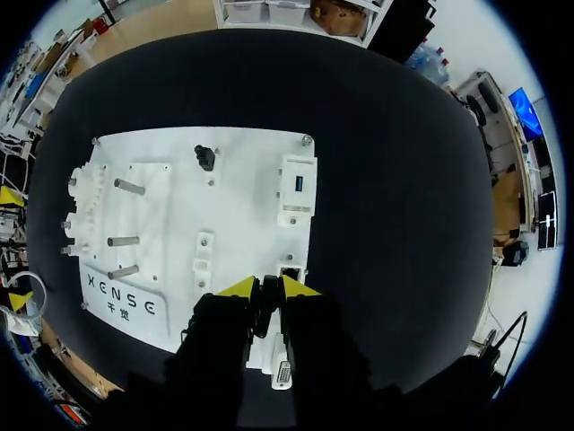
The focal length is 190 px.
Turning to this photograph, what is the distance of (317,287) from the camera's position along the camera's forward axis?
0.552 ft

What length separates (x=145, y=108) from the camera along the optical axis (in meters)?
0.176

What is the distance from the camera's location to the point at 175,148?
16.9 cm

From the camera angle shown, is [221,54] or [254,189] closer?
[254,189]

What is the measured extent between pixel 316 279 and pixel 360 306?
2.50 inches

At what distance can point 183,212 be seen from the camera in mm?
163

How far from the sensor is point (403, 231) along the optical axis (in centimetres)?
17.9

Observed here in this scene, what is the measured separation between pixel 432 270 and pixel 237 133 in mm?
288

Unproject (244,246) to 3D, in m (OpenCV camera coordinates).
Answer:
(-0.029, 0.032, 0.163)

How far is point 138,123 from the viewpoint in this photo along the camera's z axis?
173 millimetres

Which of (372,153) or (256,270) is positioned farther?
(372,153)

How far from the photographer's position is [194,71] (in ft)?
0.606

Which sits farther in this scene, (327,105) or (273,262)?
(327,105)

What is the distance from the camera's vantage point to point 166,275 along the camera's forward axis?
156 mm

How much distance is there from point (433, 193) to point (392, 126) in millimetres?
104

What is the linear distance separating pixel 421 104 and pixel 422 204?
0.170 meters

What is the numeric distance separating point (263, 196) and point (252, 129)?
0.069 metres

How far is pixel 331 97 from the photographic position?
19.0cm

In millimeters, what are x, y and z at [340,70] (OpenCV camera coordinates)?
(86, -191, 196)

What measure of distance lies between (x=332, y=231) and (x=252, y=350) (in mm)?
147

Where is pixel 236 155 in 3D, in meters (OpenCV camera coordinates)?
(-0.038, -0.052, 0.172)
